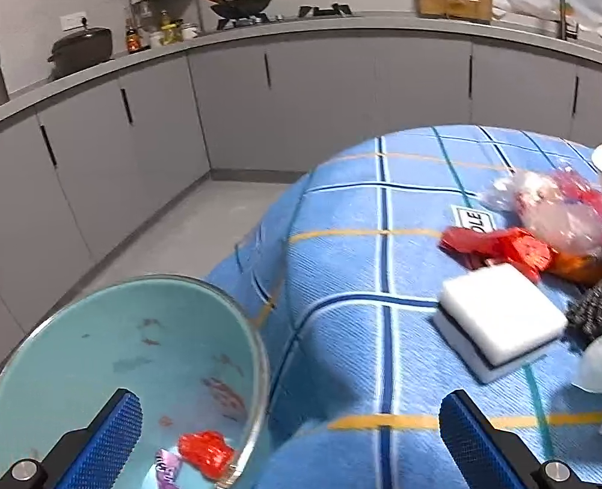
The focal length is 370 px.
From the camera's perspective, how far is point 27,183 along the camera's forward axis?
952 millimetres

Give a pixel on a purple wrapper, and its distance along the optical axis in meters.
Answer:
(171, 487), 0.285 meters

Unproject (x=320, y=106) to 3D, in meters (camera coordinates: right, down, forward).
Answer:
(0.085, -0.602, 1.531)

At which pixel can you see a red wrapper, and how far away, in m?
(205, 451), 0.342 m

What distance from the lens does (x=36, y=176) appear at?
980 millimetres

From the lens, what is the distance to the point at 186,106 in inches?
64.97

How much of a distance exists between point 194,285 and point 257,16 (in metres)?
1.802

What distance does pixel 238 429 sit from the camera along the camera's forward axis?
0.356 metres

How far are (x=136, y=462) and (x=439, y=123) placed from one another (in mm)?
1482

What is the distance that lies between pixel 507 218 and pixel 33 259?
51.05 inches

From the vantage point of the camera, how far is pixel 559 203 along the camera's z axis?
0.749 feet

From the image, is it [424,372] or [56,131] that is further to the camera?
[56,131]

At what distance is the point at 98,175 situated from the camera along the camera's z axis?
1.240 metres

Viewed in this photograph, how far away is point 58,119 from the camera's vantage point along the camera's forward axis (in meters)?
1.021

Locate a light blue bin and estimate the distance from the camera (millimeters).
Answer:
[120, 376], 316 millimeters

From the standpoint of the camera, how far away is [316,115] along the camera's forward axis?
5.120ft

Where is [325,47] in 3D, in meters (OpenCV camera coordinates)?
(0.104, -0.812, 1.365)

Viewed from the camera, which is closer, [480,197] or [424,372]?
[424,372]

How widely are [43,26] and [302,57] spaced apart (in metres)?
1.314

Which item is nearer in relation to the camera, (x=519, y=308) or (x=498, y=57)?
(x=519, y=308)
